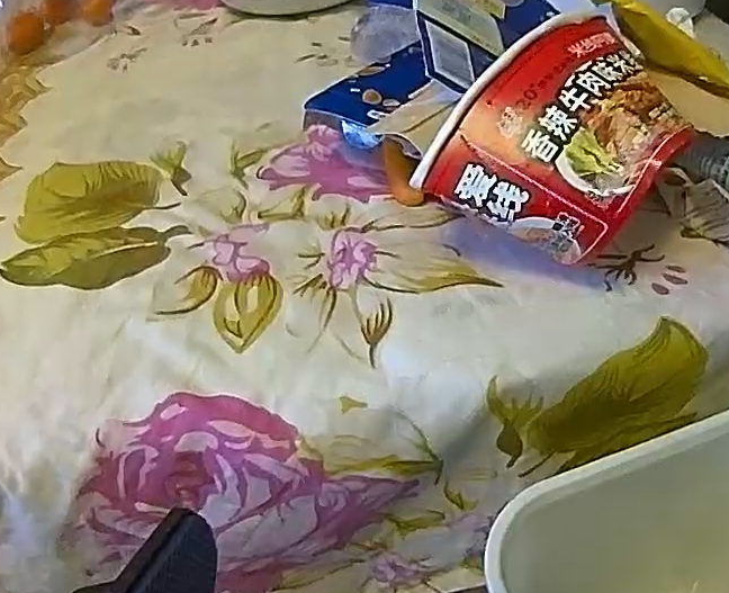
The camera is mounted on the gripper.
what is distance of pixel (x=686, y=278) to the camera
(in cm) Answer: 31.5
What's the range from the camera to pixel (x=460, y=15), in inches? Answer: 14.9
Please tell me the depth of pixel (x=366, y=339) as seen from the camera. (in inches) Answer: 12.3
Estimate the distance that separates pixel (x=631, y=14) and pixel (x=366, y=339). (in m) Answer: 0.228
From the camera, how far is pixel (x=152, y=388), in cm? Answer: 30.3
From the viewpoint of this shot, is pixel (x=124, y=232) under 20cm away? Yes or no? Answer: no
